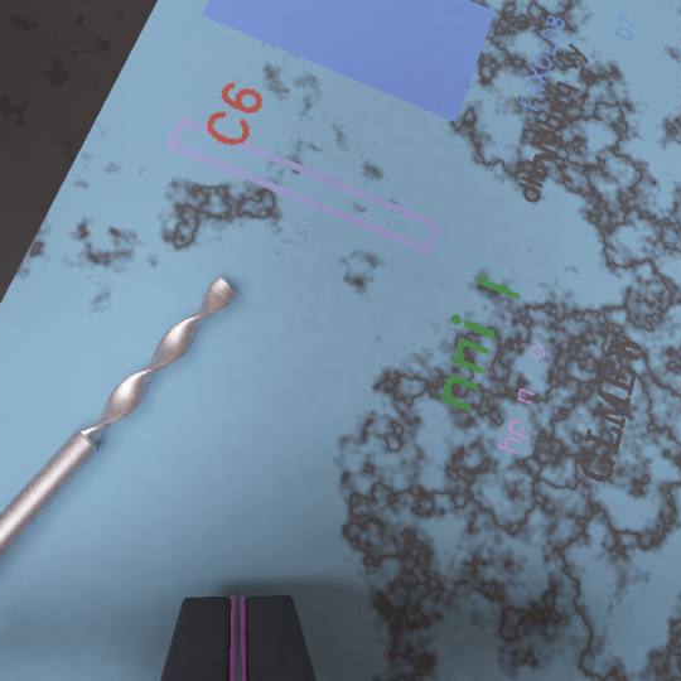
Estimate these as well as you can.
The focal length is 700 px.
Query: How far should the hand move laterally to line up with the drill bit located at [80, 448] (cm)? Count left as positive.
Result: 3.1
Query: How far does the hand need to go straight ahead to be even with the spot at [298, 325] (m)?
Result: 0.032
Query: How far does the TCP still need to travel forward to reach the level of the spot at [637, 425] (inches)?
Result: 1.1
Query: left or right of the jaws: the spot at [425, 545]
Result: right
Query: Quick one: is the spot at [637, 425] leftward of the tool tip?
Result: No
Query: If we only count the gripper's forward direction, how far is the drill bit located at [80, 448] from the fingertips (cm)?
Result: 1.2
